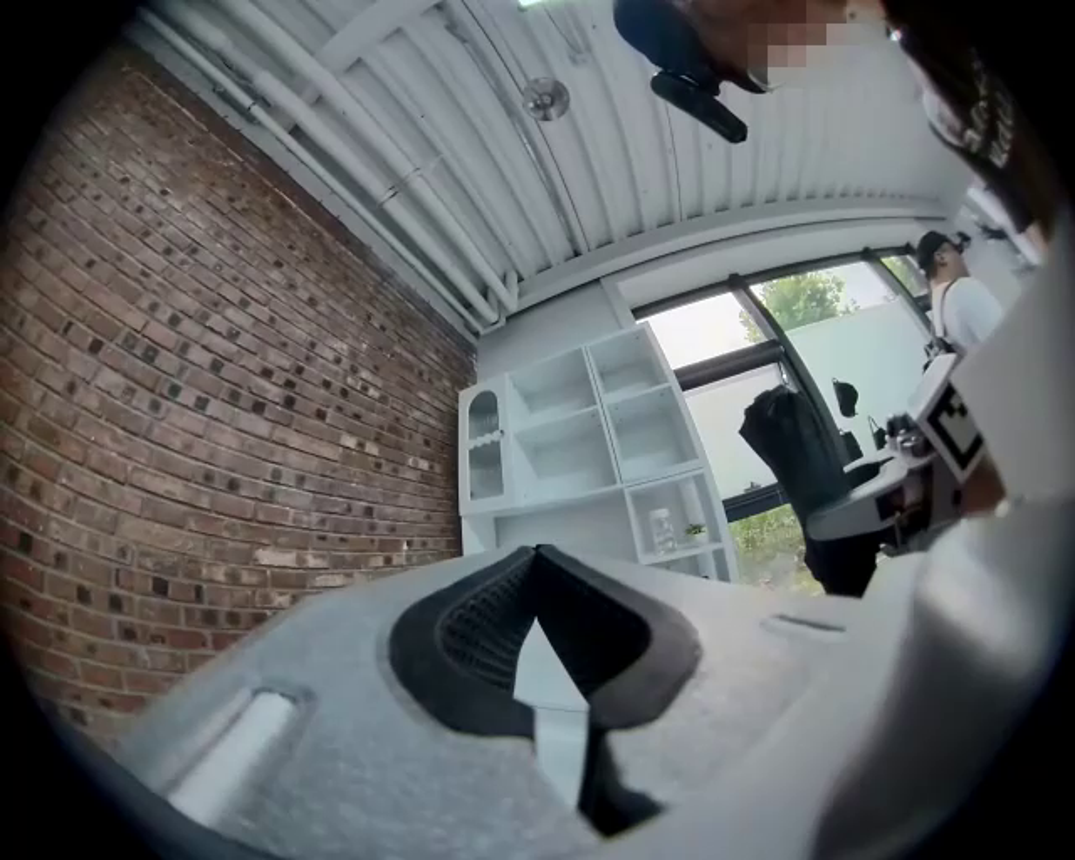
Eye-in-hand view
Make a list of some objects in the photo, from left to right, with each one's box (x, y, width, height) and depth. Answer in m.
- white shelf cabinet: [459, 326, 277, 255]; 1.196 m
- clear glass jar: [648, 509, 31, 45]; 0.727 m

